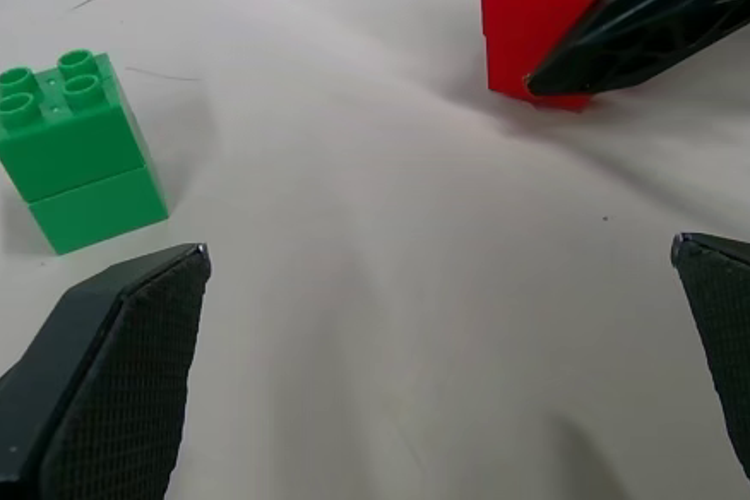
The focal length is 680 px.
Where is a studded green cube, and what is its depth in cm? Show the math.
Pixel: (69, 148)
Edge pixels: (43, 72), (101, 239)
Apparent size = sqrt((101 - 43)**2 + (239 - 72)**2) = 177 px
Actual size ~ 4.6 cm
Depth = focal length * actual size / apparent size = 680 * 4.6 / 177 = 17.7 cm
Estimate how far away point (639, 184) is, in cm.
18.0
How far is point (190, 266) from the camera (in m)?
0.094
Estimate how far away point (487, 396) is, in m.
0.139
